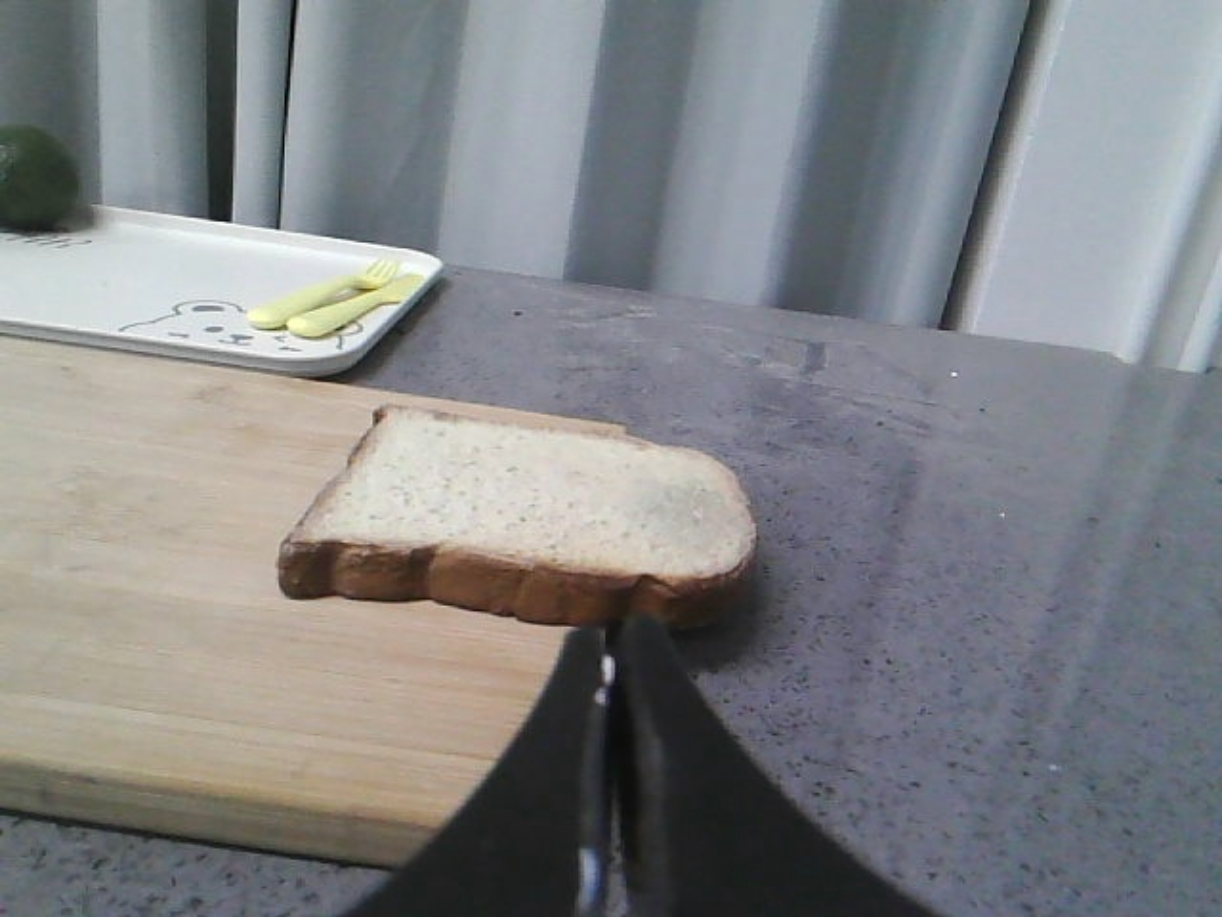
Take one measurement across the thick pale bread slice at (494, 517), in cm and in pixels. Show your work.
Real size ≈ 13.6 cm
Opposite edges: (315, 499), (752, 543)
Size in pixels = √((752 - 315)² + (543 - 499)²) = 439 px
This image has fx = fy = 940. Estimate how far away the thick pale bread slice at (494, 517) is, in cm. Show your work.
Depth = focal length × real size / size in pixels = 940 × 13.6 / 439 = 29.1 cm
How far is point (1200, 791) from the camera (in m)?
0.263
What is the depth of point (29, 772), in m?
0.201
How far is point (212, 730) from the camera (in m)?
0.215
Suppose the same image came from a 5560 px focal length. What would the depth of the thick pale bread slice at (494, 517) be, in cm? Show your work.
Depth = focal length × real size / size in pixels = 5560 × 13.6 / 439 = 172.2 cm
